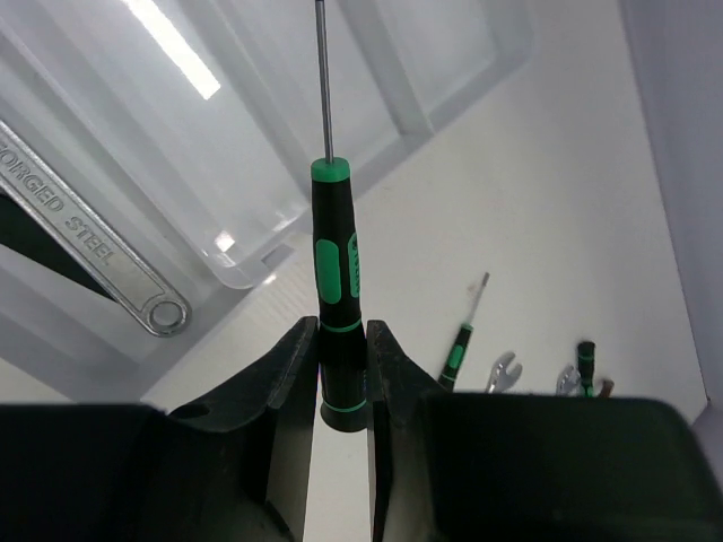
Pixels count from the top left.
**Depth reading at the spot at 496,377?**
17.1 inches

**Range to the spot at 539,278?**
16.8 inches

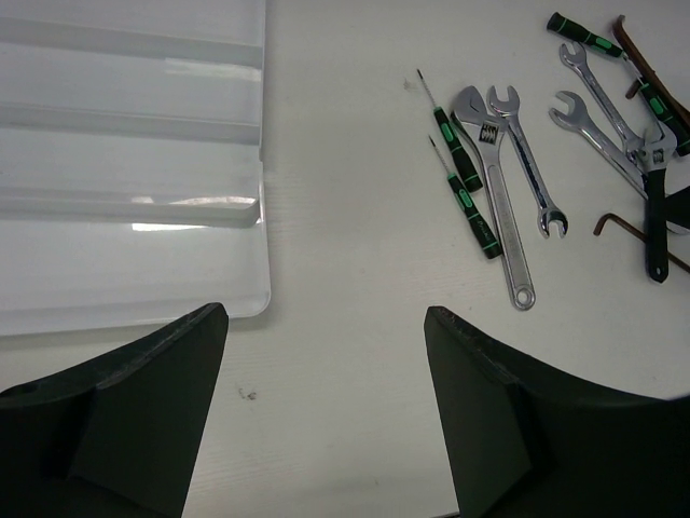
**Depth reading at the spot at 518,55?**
19.0 inches

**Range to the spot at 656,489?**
1.9 inches

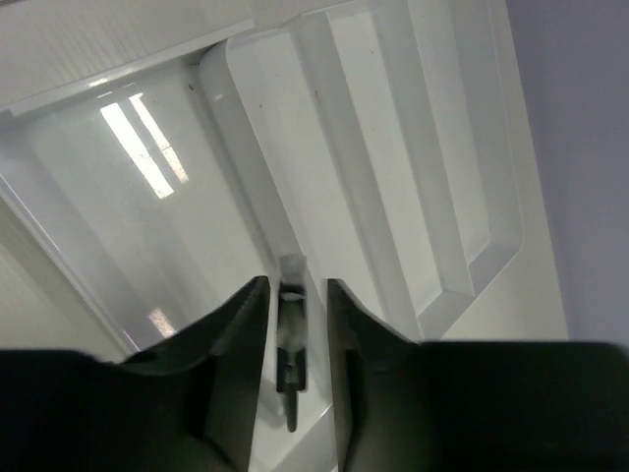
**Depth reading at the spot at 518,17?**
16.5 inches

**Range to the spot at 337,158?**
11.1 inches

